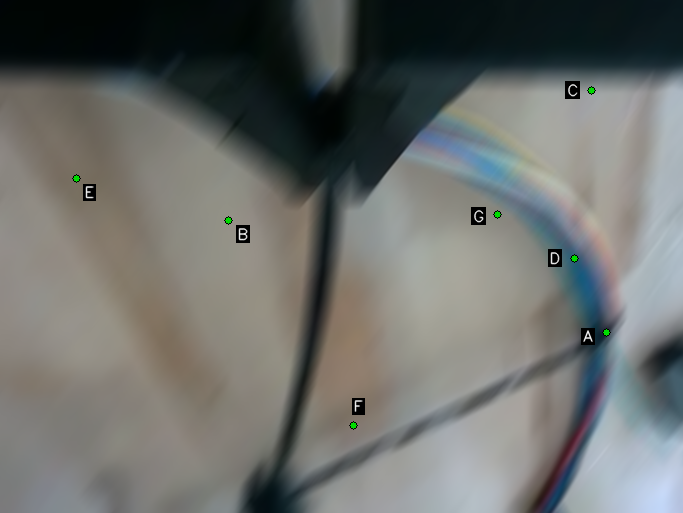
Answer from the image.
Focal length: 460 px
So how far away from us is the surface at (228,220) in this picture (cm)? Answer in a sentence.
In camera coordinates, the surface at (228,220) has a depth of 13.9 cm.

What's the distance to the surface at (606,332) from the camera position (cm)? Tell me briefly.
The depth of the surface at (606,332) is 18.0 cm.

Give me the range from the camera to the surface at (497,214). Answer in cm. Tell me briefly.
The surface at (497,214) sits 15.1 cm from the camera.

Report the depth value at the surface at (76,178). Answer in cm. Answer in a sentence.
The camera sees the surface at (76,178) at a depth of 12.8 cm.

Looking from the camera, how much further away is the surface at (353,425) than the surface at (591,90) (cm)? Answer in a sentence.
The depth of the surface at (353,425) exceeds that of the surface at (591,90) by 5.4 cm.

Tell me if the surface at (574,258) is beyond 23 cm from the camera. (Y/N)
N

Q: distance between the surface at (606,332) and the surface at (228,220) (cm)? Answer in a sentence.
distance from the surface at (606,332) to the surface at (228,220) is roughly 15.4 cm

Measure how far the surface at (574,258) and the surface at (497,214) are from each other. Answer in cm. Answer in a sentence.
The direct distance between the surface at (574,258) and the surface at (497,214) works out to 3.7 cm.

